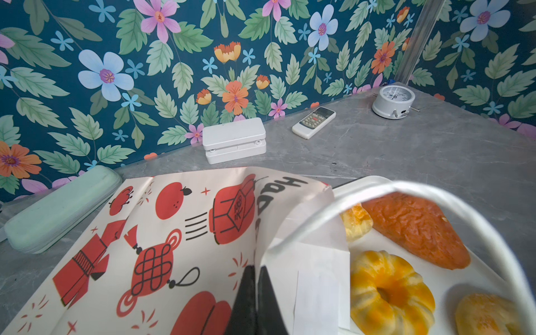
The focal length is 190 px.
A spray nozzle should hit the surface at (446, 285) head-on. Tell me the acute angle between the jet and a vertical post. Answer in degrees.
1 deg
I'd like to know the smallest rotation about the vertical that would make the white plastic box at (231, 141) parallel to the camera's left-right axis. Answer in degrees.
14 deg
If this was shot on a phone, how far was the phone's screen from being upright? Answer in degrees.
45 deg
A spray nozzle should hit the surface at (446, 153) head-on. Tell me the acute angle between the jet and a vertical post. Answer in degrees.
0 deg
